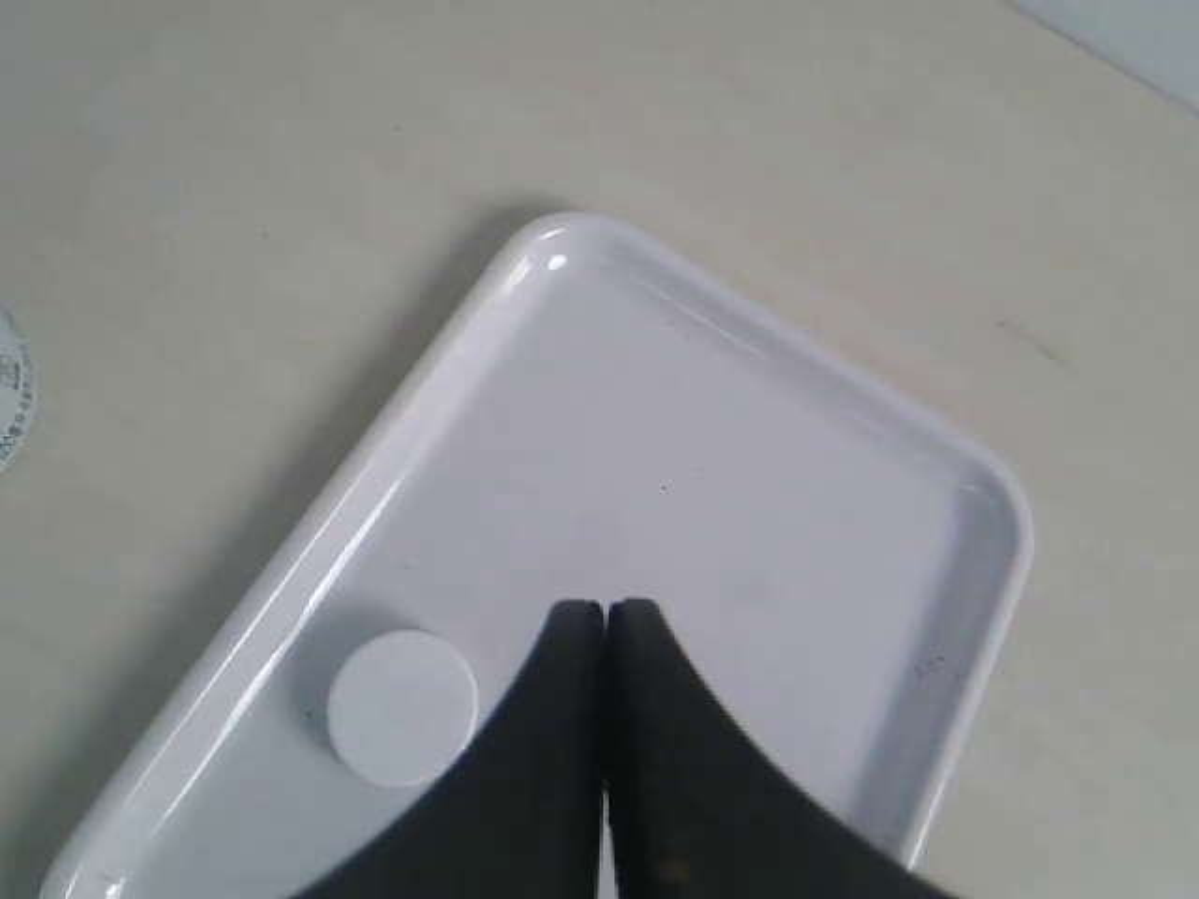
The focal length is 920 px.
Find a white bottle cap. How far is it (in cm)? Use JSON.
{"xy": [405, 692], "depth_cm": 25.0}
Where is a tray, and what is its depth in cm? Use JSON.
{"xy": [613, 431], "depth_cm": 29.1}
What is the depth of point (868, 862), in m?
0.065
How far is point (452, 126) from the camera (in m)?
0.315
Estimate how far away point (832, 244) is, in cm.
33.2
